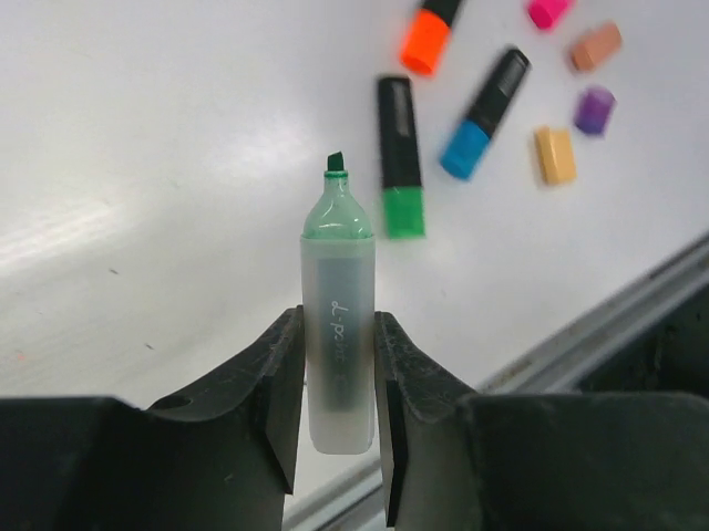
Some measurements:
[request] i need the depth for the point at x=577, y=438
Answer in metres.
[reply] About 0.03 metres.
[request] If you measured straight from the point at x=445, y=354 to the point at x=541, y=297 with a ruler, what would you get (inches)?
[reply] Best guess: 4 inches.
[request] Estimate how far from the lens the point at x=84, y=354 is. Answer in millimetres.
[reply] I'd estimate 225 millimetres.
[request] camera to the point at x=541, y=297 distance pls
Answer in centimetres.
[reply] The camera is 34 centimetres from the point at x=541, y=297.
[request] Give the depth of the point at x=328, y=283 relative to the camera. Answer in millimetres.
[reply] 134 millimetres from the camera.
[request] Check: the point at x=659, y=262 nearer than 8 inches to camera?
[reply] no
